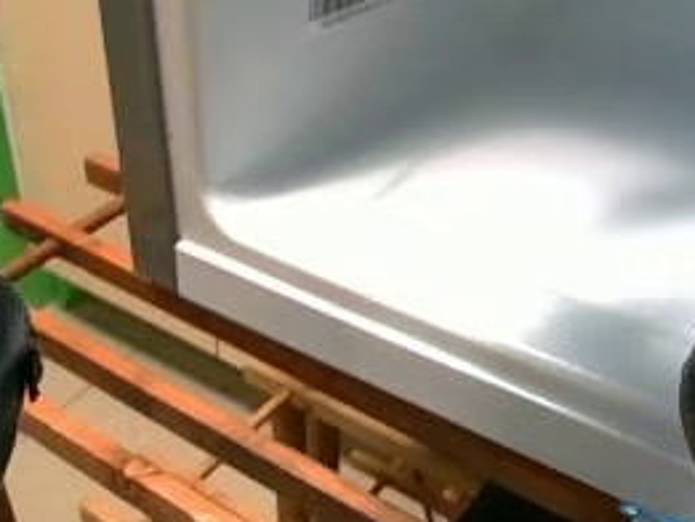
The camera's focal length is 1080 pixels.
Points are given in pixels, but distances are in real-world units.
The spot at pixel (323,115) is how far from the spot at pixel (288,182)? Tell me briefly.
About 0.028 m, straight-line.

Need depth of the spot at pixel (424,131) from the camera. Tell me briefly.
About 0.370 m.

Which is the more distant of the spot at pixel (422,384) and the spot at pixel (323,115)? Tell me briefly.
The spot at pixel (323,115), by depth.

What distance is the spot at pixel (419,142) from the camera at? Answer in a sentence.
It's 0.364 m away.

